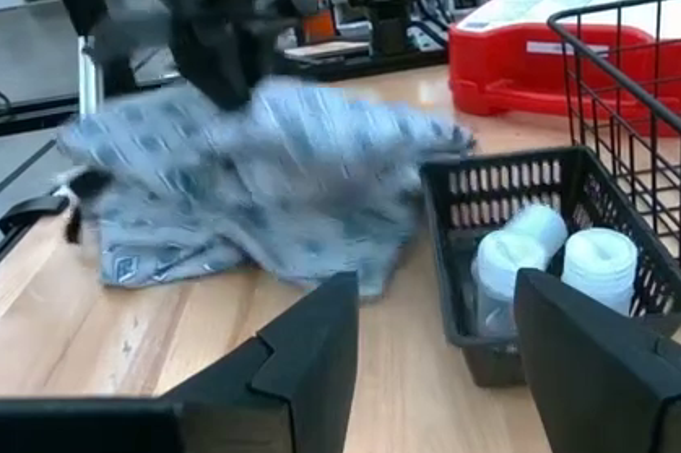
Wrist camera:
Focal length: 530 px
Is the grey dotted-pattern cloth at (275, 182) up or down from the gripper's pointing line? down
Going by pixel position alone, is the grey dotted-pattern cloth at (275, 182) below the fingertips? Nope
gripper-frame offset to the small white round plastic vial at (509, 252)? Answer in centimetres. 5 right, then 6 down, then 15 forward
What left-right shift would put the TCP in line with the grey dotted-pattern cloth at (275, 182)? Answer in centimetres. 8 left
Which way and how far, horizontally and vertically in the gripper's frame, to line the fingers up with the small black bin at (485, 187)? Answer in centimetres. 6 right, then 6 down
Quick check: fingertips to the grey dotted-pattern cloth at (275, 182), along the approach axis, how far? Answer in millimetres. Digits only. 240
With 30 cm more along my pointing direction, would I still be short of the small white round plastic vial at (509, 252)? Nope
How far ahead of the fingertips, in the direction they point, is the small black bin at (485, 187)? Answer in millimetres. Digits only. 252
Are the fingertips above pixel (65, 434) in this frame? Yep
